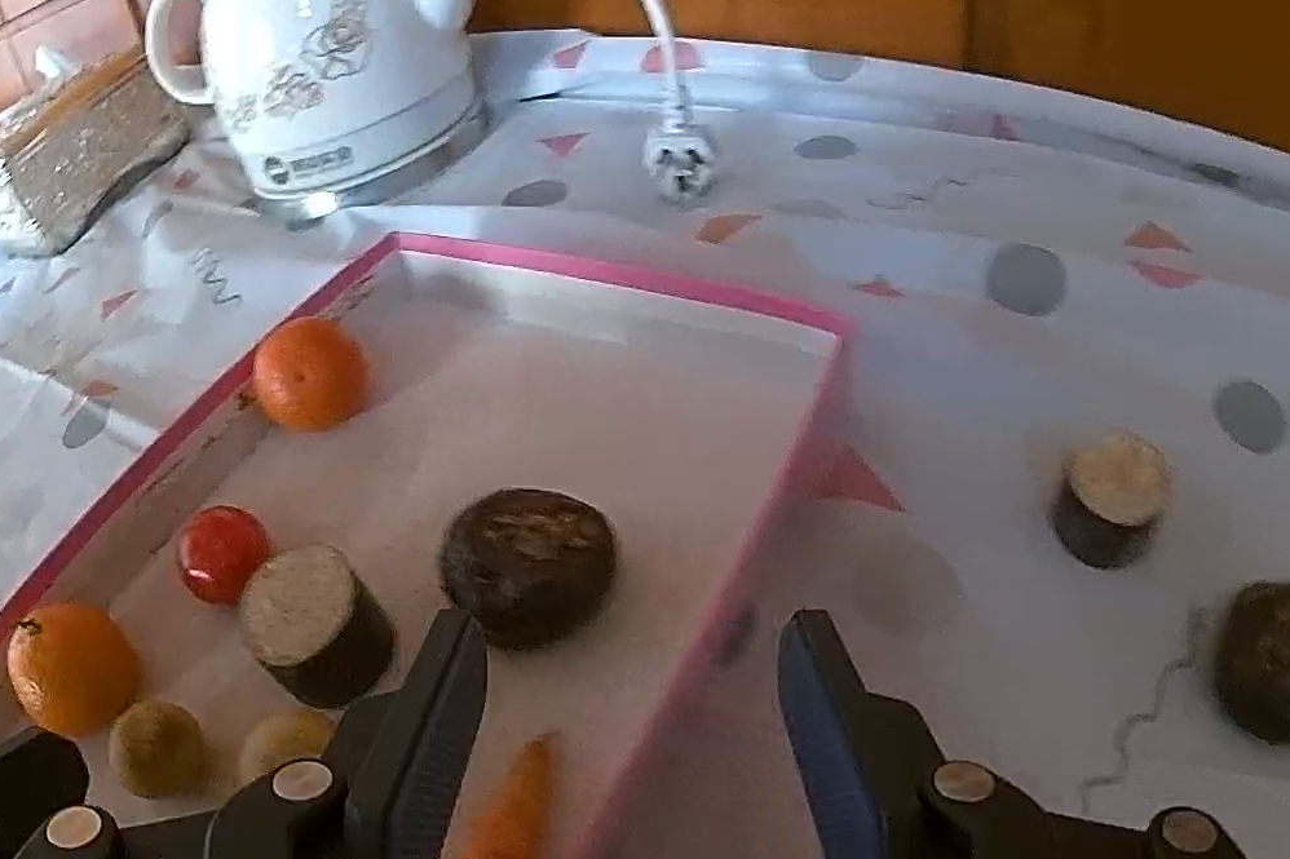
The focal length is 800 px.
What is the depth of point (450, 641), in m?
0.108
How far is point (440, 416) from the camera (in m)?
0.261
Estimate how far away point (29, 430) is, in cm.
30.6
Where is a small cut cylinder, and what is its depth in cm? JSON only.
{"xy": [1114, 499], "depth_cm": 18.3}
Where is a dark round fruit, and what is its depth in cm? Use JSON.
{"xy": [530, 566], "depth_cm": 18.4}
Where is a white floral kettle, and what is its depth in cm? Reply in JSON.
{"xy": [335, 83], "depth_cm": 35.3}
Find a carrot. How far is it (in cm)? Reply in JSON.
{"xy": [496, 848], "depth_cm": 14.3}
